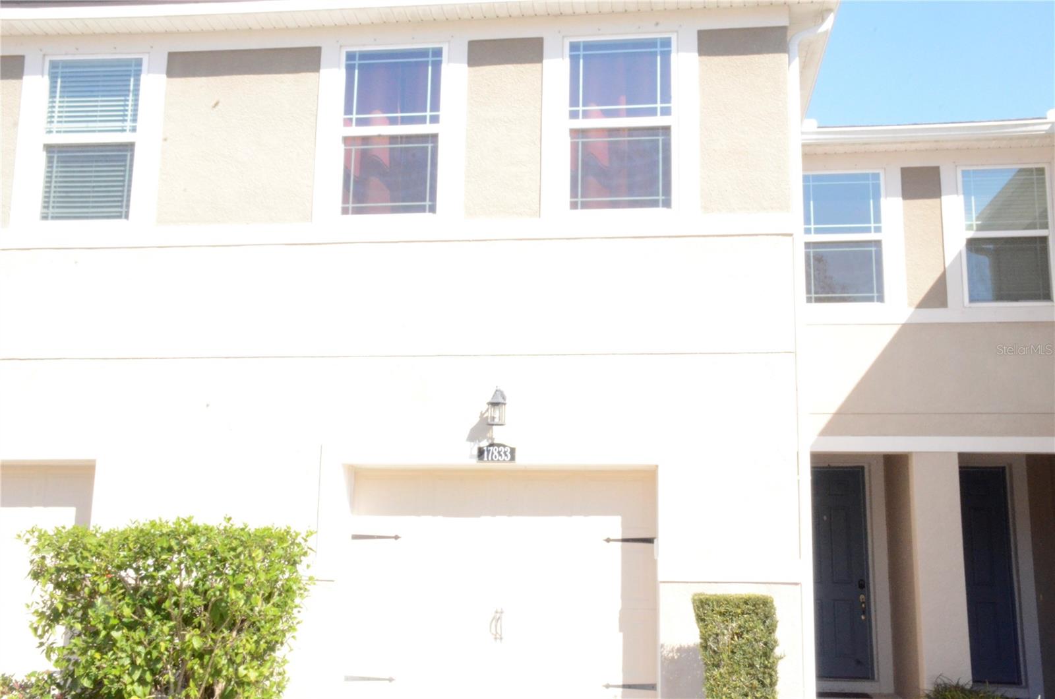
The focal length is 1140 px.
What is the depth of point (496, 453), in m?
8.785
